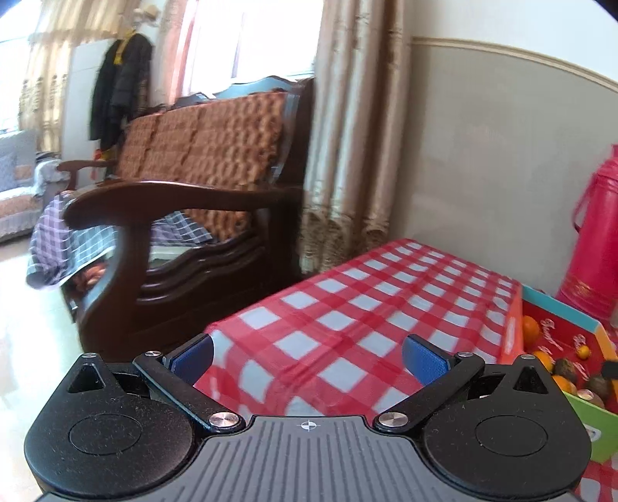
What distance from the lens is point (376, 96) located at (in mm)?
568

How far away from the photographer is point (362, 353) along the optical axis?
0.27 m

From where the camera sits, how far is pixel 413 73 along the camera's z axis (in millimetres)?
579

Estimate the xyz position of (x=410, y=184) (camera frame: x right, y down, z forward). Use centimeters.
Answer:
(25.8, -20.8, 66.9)

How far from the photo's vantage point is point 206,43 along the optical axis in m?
1.18

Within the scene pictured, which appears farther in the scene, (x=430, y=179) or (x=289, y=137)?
(x=289, y=137)

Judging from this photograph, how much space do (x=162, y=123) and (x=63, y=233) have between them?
847 millimetres

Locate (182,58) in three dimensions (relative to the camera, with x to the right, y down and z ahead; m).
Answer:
(-0.749, -1.246, 1.263)

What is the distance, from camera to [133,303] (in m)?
0.48

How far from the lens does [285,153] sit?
0.72 metres

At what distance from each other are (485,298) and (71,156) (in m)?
2.48

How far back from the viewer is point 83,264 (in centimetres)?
51.8

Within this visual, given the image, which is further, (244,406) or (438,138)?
(438,138)

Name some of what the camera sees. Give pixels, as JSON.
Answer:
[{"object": "box", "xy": [560, 313]}, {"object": "dark wooden sofa", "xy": [185, 216]}]

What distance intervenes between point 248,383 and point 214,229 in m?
0.68

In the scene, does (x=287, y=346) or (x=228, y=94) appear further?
(x=228, y=94)

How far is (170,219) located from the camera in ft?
2.92

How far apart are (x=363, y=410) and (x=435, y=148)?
2.052 ft
